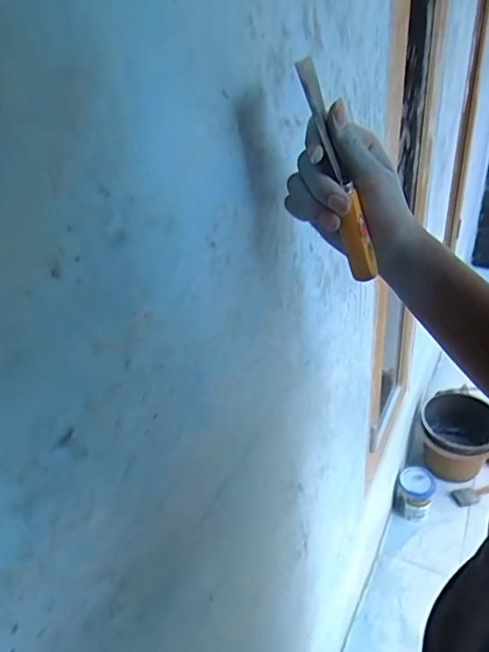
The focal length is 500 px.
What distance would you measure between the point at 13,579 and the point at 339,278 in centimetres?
50.7

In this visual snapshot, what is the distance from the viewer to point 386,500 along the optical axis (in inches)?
69.15

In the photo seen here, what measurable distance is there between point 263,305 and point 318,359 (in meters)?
0.20

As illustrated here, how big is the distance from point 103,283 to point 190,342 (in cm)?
10.9

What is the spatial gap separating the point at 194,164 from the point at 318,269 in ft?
0.93

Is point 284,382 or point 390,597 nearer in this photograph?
point 284,382

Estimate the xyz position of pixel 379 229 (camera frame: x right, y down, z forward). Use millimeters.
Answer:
(107, -77, 401)

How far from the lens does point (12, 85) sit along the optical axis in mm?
204

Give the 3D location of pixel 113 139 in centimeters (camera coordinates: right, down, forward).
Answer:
(-6.8, -9.7, 26.2)

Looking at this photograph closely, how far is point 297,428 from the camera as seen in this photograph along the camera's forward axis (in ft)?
2.05

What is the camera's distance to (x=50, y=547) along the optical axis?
10.84 inches

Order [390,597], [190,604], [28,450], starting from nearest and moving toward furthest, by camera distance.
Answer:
[28,450]
[190,604]
[390,597]

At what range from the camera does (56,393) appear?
0.851ft

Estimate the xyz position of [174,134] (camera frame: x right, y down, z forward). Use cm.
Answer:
(-4.3, -11.6, 30.4)

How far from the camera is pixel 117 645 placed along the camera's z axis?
35.2cm

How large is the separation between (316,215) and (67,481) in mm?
252

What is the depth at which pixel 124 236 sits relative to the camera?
27.8 cm

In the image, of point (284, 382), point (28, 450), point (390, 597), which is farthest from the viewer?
point (390, 597)

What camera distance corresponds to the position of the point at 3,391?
229 mm

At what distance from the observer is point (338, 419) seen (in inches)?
31.47

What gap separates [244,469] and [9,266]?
0.34 metres

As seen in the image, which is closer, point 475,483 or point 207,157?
point 207,157

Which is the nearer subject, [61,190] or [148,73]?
[61,190]
